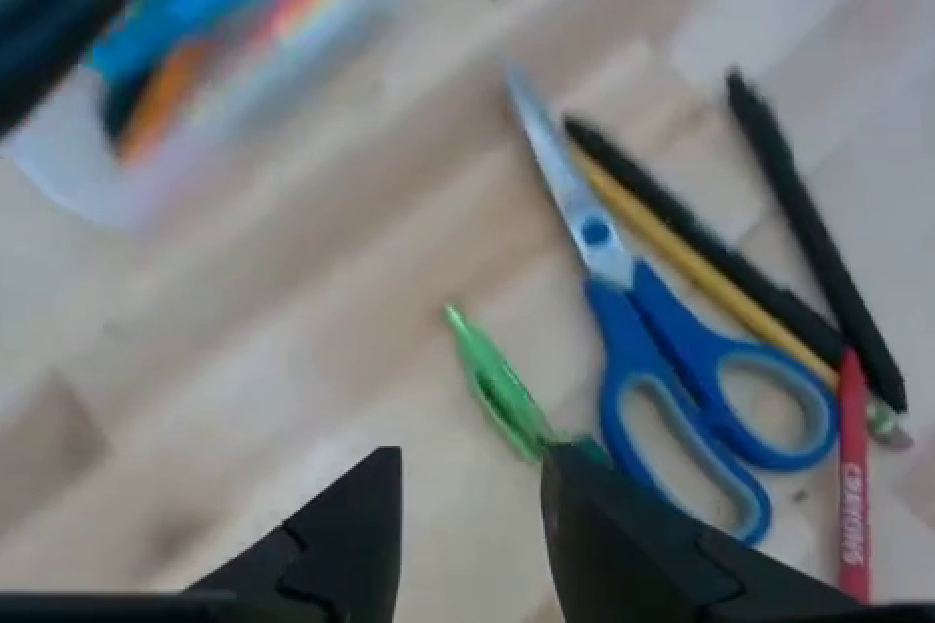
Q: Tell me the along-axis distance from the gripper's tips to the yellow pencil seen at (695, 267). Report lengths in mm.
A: 137 millimeters.
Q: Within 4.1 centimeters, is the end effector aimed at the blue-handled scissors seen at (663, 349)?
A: No.
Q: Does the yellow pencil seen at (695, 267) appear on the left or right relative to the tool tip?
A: Right.
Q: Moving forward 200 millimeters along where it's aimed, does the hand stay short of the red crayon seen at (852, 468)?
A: No.
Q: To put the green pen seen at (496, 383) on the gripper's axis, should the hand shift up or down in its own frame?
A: Down.
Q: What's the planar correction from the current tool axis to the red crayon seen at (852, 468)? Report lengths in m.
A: 0.135 meters right and 0.050 meters down.
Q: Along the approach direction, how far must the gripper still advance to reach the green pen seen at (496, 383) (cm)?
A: 10.9 centimeters.
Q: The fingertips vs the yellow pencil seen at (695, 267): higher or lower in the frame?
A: Lower.
